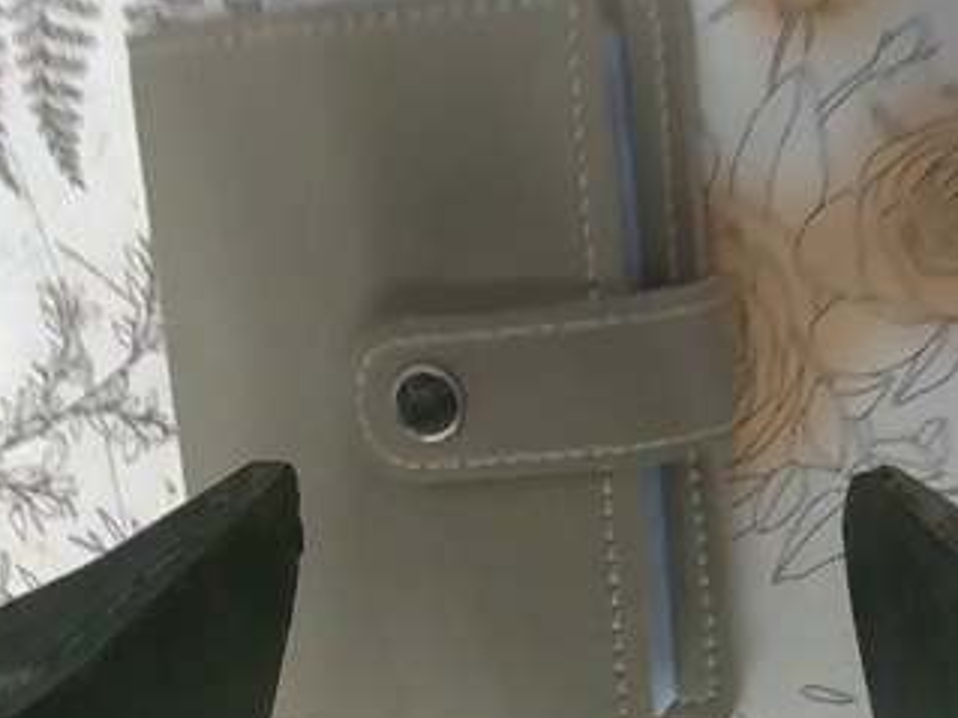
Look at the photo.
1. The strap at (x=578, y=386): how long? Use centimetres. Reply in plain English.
4.9 cm end to end.
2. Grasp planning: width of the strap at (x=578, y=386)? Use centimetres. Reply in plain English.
2.1 cm or so.
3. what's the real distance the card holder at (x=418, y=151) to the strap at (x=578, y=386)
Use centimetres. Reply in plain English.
Somewhere around 3.8 cm.
